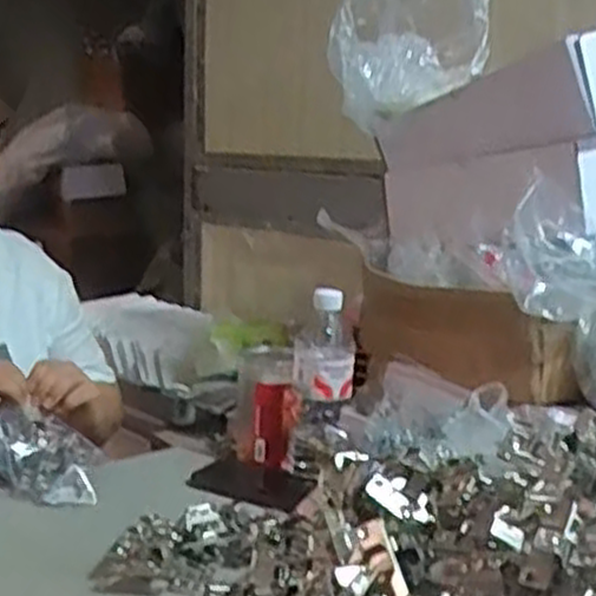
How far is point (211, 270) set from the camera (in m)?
1.707

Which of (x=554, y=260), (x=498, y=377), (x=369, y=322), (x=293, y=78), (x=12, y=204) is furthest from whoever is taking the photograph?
(x=12, y=204)

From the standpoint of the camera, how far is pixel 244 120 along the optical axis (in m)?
1.627

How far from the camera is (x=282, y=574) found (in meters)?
0.716

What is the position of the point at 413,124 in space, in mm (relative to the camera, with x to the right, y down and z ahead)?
(133, -200, 1065)

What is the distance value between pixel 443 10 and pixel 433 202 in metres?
0.253

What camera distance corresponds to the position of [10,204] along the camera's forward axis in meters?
2.407

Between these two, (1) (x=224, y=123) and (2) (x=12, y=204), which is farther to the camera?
(2) (x=12, y=204)

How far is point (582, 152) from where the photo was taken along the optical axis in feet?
3.075

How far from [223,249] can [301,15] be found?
1.453 ft

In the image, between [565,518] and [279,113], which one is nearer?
[565,518]

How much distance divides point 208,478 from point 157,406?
0.360 m

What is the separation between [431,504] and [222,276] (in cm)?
105.2

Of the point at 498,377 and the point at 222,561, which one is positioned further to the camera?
the point at 498,377

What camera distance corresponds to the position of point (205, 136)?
168.5 centimetres

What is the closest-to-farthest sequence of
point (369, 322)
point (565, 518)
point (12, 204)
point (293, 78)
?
point (565, 518) → point (369, 322) → point (293, 78) → point (12, 204)

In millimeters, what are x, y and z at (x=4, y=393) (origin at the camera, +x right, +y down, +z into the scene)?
(-312, 101, 922)

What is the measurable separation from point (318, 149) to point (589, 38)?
661 millimetres

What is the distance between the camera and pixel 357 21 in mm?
1106

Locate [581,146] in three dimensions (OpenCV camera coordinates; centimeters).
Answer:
(28.5, -15.1, 93.6)

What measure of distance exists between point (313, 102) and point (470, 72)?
1.510 ft

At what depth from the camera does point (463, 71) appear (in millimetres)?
1101

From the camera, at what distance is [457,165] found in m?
1.032
